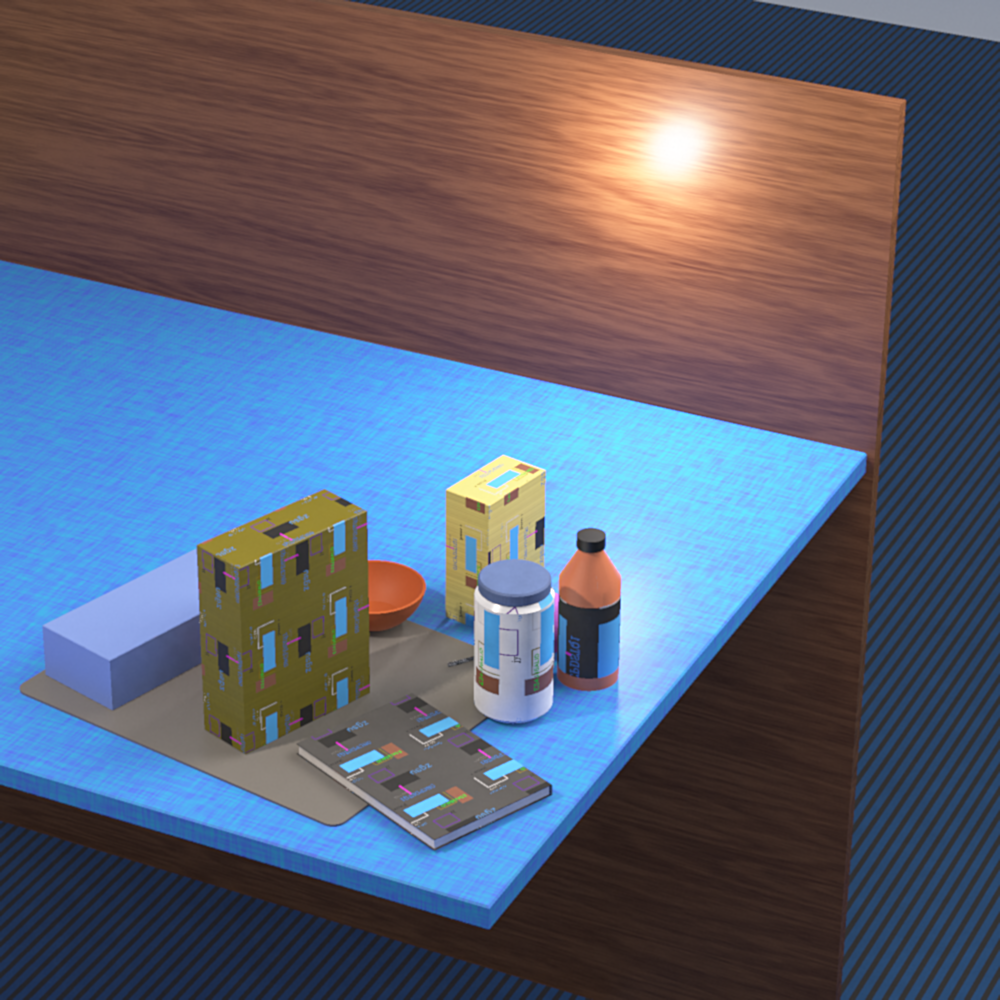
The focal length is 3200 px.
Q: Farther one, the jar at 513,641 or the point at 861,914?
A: point at 861,914
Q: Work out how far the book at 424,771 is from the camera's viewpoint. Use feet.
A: 10.2
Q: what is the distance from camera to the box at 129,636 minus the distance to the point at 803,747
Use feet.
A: -2.4
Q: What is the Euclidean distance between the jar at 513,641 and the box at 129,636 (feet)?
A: 1.3
